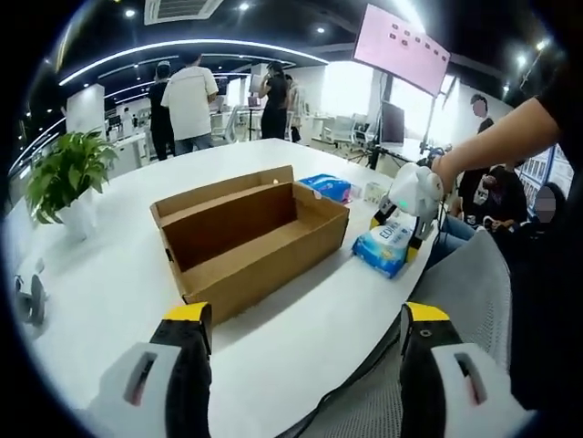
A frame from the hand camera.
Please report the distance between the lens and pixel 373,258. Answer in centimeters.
32.9 centimeters

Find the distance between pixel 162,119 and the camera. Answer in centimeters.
170.8 centimeters

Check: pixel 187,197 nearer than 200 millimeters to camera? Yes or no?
no

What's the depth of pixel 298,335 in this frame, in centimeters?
22.9 centimeters

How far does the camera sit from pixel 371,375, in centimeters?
17.9 centimeters

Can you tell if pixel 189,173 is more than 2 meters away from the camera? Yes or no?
no

